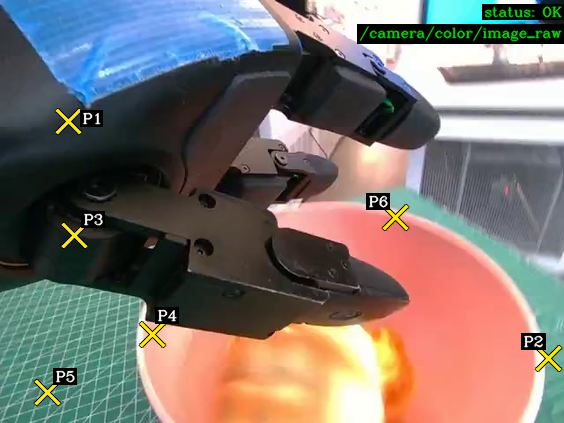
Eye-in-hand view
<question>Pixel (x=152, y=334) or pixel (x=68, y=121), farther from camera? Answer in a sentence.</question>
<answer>I'd go with pixel (x=152, y=334).</answer>
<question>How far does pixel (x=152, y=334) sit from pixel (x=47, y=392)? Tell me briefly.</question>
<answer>Somewhere around 150 millimeters.</answer>
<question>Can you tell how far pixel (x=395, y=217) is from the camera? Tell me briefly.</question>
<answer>233 millimeters or so.</answer>
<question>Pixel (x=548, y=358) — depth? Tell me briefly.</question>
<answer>Approximately 244 millimeters.</answer>
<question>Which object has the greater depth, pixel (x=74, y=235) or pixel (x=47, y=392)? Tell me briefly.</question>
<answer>Pixel (x=47, y=392).</answer>
